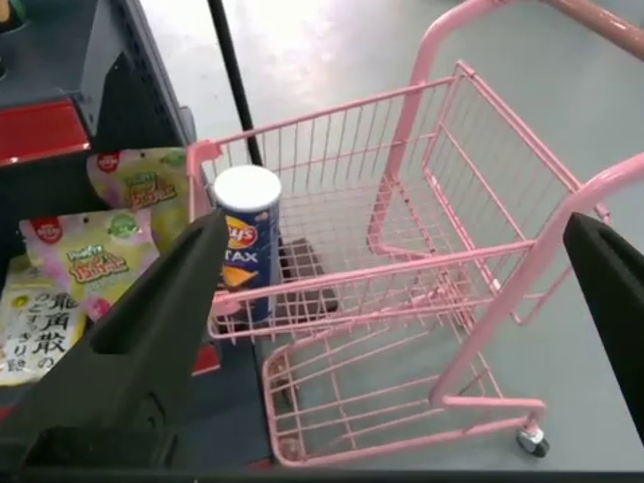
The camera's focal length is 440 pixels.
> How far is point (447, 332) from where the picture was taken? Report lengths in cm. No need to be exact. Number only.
119
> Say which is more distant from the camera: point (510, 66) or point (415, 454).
point (510, 66)
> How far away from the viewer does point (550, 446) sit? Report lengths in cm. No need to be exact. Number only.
99
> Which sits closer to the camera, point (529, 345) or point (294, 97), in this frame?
point (529, 345)
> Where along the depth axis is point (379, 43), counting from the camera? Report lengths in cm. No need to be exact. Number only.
250
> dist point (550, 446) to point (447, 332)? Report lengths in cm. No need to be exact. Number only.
35
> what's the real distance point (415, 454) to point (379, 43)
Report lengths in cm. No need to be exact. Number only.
218
